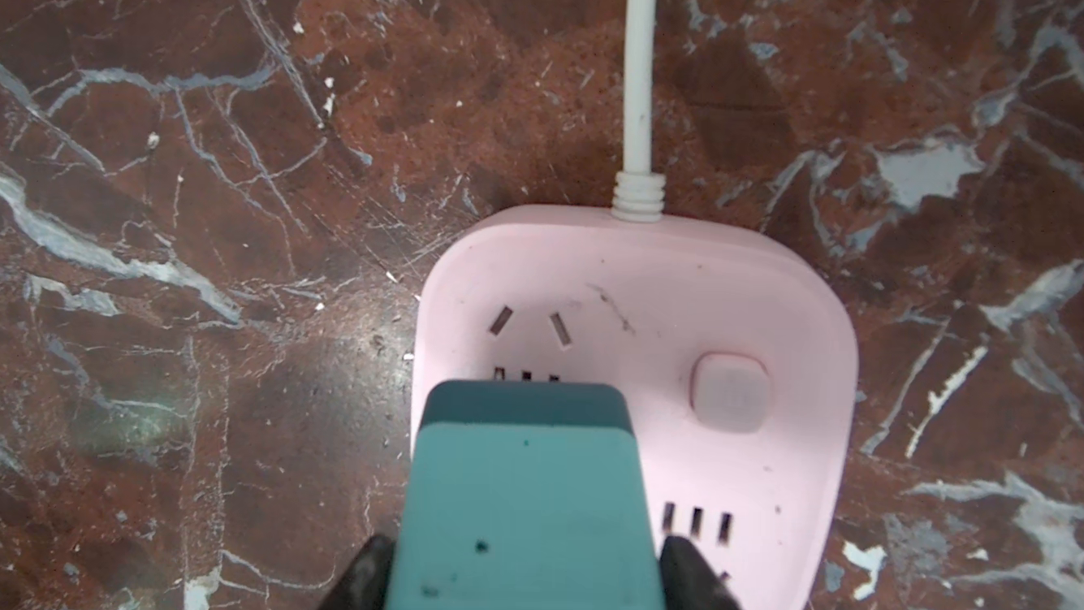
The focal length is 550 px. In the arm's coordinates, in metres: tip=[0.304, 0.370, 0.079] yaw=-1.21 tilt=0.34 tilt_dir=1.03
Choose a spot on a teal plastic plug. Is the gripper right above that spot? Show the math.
Teal plastic plug: pixel (527, 600)
Going straight down, the gripper lands at: (514, 561)
Offset right in the picture ~ 0.006 m
Offset up in the picture ~ 0.006 m (as if seen from straight overhead; perspective puts the point's pixel below the landing spot)
Picture right, in the arm's axes = (cos(yaw), sin(yaw)) = (cos(-1.21), sin(-1.21)) = (0.353, -0.936)
Picture up, in the arm's axes = (-sin(yaw), cos(yaw)) = (0.936, 0.353)
Move = offset right * picture right + offset up * picture up = 0.006 * (0.353, -0.936) + 0.006 * (0.936, 0.353) = (0.008, -0.003) m
New position = tip + move = (0.304, 0.370) + (0.008, -0.003) = (0.312, 0.367) m
Length of the move = sqrt(0.008**2 + (-0.003)**2) = 0.009 m
Lined up (within 0.02 m)? 0.009 < 0.02, so yes
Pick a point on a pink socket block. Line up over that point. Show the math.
Pink socket block: pixel (565, 296)
Going straight down, the gripper lands at: (514, 561)
Offset right in the picture ~ 0.004 m
Offset up in the picture ~ 0.034 m
Picture right, in the arm's axes = (cos(yaw), sin(yaw)) = (cos(-1.21), sin(-1.21)) = (0.353, -0.936)
Picture up, in the arm's axes = (-sin(yaw), cos(yaw)) = (0.936, 0.353)
Move = offset right * picture right + offset up * picture up = 0.004 * (0.353, -0.936) + 0.034 * (0.936, 0.353) = (0.033, 0.008) m
New position = tip + move = (0.304, 0.370) + (0.033, 0.008) = (0.337, 0.378) m
Length of the move = sqrt(0.033**2 + 0.008**2) = 0.034 m
Already lined up (within 0.02 m)? 0.034 >= 0.02, so no
